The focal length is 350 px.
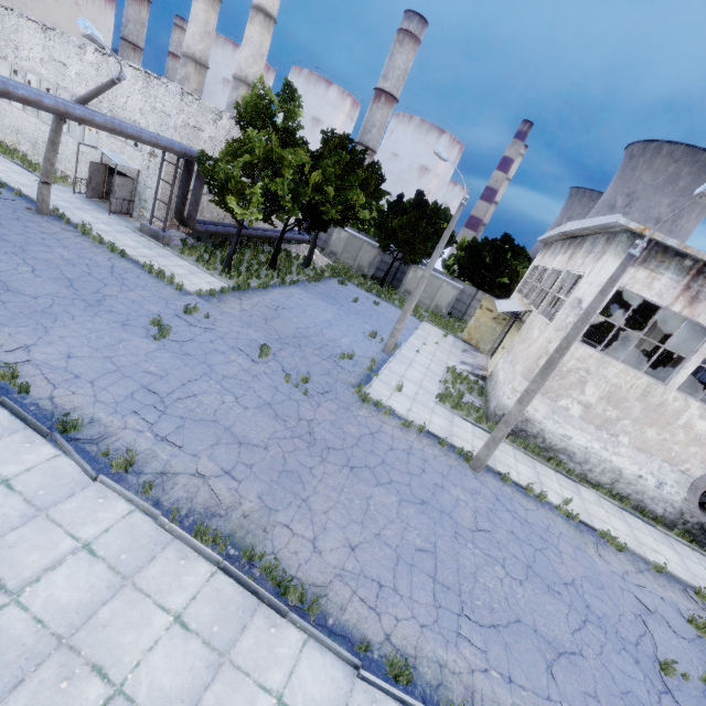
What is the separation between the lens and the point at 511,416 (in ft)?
40.0

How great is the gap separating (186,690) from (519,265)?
135ft

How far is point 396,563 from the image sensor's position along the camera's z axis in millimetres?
8250

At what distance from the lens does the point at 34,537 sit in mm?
5781

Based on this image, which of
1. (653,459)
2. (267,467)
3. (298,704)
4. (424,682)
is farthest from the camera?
(653,459)

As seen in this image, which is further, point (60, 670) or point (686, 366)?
point (686, 366)

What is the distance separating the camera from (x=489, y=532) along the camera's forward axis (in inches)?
415

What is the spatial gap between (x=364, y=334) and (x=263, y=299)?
622 cm

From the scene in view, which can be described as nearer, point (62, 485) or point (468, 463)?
point (62, 485)

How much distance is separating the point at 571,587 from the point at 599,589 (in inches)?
46.3

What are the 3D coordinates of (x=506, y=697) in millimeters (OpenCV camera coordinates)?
(2914, 6527, 6684)

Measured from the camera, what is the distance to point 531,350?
16953 mm

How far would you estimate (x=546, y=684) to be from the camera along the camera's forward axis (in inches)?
285

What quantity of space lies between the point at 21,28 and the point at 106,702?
111ft

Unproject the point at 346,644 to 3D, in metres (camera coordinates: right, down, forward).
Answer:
(-0.11, 5.23, 6.33)

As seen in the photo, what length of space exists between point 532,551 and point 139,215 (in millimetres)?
26312

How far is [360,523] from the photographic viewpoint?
347 inches

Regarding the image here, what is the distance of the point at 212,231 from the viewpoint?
23.5 meters

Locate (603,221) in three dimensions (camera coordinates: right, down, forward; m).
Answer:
(10.36, -5.44, 14.58)

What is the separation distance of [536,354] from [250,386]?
12319 mm

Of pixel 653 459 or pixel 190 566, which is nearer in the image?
pixel 190 566

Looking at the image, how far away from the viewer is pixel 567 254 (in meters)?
20.4

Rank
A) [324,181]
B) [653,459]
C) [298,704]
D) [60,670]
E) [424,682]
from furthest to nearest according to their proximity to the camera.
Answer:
[324,181] → [653,459] → [424,682] → [298,704] → [60,670]
